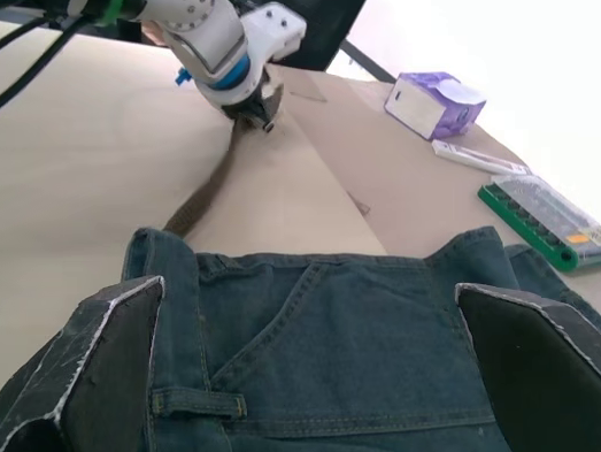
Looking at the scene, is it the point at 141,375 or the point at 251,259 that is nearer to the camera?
the point at 141,375

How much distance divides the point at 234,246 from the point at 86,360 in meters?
0.287

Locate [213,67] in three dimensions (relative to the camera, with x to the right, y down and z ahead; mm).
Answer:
(-69, -126, 359)

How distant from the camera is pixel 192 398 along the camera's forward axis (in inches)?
8.89

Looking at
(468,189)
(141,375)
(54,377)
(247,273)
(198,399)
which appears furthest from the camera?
(468,189)

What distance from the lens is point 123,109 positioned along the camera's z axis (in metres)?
0.448

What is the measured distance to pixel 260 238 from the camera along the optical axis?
14.37 inches

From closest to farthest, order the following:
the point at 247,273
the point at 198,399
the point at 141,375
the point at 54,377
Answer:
1. the point at 54,377
2. the point at 141,375
3. the point at 198,399
4. the point at 247,273

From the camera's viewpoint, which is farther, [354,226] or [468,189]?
[468,189]

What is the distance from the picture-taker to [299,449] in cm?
23.3

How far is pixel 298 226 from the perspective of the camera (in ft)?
1.291

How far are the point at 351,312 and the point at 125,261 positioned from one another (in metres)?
0.156

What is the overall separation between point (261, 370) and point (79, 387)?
0.209 metres

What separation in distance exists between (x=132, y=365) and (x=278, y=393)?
18.8 centimetres

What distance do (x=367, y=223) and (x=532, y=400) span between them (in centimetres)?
35.6

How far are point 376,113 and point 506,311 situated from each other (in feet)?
1.998

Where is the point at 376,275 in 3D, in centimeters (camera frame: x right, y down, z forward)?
(6.1, 4.0, 36.7)

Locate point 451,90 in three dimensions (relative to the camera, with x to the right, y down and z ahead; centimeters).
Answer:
(21.0, -18.9, 63.9)

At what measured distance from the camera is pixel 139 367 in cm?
8.3

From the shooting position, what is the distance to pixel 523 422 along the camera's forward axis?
7.9 centimetres

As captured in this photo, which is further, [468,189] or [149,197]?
[468,189]

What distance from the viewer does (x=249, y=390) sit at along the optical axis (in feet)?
0.811

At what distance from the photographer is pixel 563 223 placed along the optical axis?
0.522m
